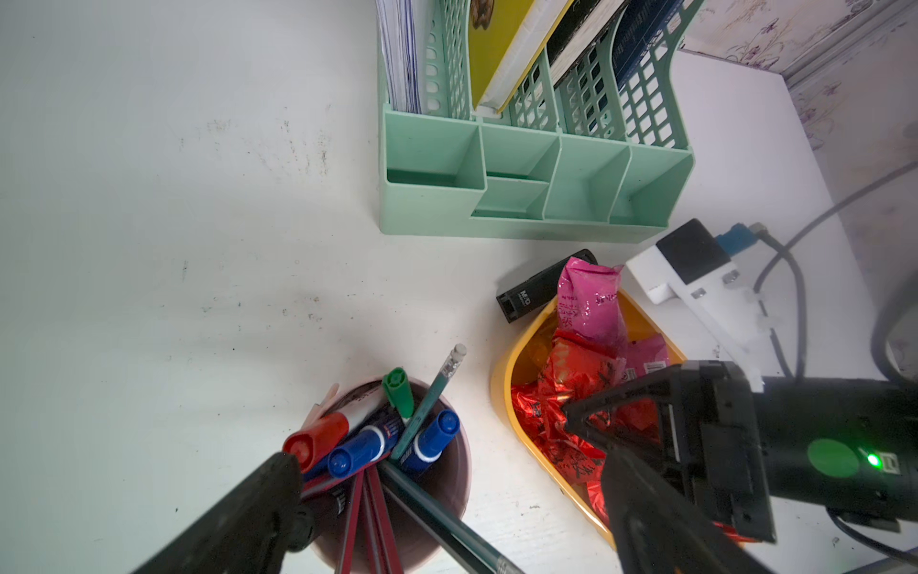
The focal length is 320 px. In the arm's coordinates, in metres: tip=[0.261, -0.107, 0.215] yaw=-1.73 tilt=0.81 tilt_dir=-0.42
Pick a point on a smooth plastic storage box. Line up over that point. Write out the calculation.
Smooth plastic storage box: pixel (575, 170)
Where the gripper would land: (407, 426)
Gap right in the image ≈ 0.183 m
Gap up in the image ≈ 0.237 m
Image right, in the arm's axes = (cos(yaw), sin(yaw)) = (cos(-1.73), sin(-1.73)) = (-0.159, -0.987)
Image up, in the arm's axes = (-sin(yaw), cos(yaw)) = (0.987, -0.159)
Move = gap right × image right + gap up × image up = 0.183 × (-0.159, -0.987) + 0.237 × (0.987, -0.159) = (0.205, -0.218) m
New position = tip + move = (0.261, -0.107) + (0.205, -0.218) = (0.466, -0.325) m
Length of the move = √(0.205² + (-0.218)²) = 0.299 m
Lined up already (within 0.02 m)? 0.299 ≥ 0.02, so no
